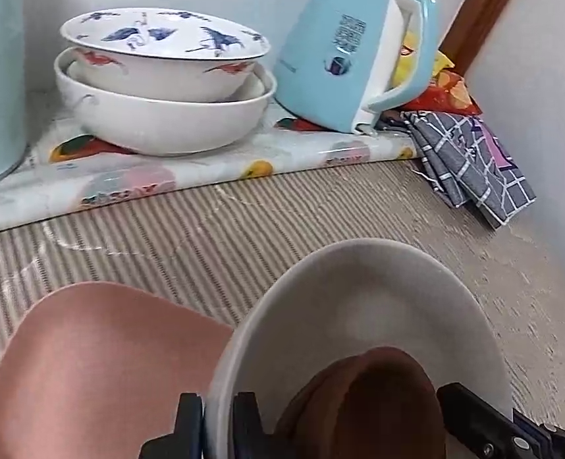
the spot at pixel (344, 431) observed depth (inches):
4.9
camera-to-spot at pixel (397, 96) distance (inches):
16.7
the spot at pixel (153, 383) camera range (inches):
7.7
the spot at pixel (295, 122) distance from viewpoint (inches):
19.1
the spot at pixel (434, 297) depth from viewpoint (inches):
5.8
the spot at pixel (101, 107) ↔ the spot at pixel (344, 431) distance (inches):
10.0
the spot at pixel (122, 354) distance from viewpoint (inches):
7.7
